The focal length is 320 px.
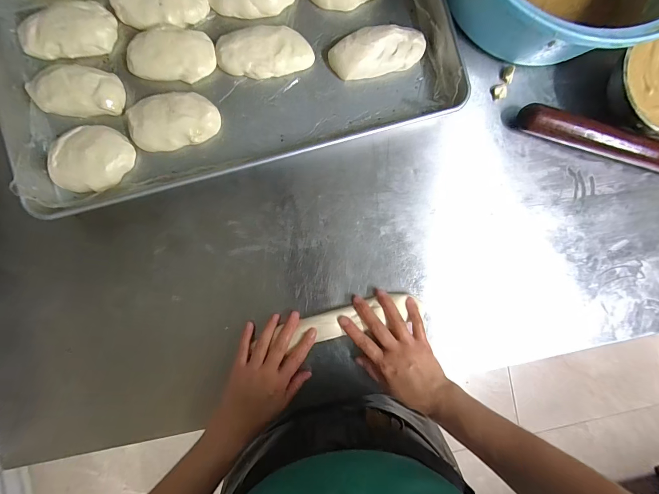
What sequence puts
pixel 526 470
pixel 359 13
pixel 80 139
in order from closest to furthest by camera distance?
pixel 526 470 → pixel 80 139 → pixel 359 13

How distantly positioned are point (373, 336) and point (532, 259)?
1.099 ft

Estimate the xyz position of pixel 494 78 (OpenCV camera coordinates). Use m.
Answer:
(0.255, -0.259, 0.500)

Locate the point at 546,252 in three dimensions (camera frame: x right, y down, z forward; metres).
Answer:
(0.367, 0.009, 0.549)

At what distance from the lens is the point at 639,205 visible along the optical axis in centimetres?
51.2

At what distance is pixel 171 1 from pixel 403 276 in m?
0.50

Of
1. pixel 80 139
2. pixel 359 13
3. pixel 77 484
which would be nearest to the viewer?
pixel 80 139

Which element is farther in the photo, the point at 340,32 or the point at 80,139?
the point at 340,32

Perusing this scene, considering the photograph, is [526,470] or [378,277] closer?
[526,470]

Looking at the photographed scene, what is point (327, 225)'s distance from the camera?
18.71 inches

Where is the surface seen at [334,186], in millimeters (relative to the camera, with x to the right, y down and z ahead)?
(7, -88, 473)

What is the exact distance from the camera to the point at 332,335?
1.490 ft

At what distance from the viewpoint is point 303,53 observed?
1.503 ft

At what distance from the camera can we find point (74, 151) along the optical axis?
42.5 centimetres

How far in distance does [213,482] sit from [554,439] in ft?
5.33

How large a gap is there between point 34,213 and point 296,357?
1.231 ft

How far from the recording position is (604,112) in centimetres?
50.7

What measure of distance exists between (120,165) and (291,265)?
271mm

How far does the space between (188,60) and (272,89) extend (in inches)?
4.55

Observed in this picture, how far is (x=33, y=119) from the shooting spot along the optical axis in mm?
431

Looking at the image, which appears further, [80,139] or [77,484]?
[77,484]

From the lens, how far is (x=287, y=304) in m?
0.47

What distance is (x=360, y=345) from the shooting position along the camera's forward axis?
440mm
